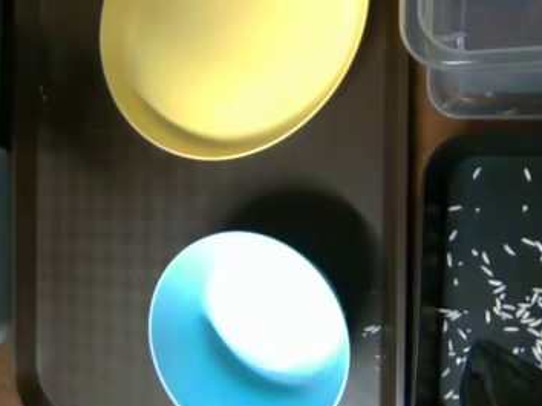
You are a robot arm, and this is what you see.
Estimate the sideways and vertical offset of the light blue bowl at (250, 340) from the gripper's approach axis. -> 2.5 centimetres right, then 14.5 centimetres down.
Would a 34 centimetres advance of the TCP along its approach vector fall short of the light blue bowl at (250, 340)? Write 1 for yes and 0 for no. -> 0
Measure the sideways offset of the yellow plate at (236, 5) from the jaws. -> 1.6 centimetres right.
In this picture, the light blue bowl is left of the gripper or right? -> Right.
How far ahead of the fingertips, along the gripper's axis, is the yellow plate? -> ~27.8 centimetres.
